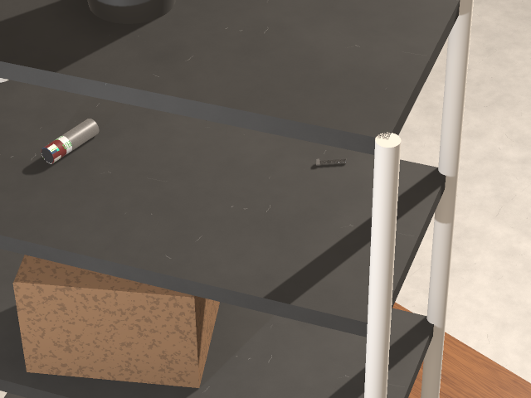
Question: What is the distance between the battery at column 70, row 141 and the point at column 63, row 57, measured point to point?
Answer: Approx. 17.7 centimeters

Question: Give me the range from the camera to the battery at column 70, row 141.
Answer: Approx. 116.4 centimeters

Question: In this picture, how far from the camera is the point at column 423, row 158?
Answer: Approx. 345.3 centimeters

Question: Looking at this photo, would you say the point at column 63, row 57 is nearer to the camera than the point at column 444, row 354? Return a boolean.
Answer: True

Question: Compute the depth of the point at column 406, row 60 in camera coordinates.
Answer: Approx. 98.8 centimeters

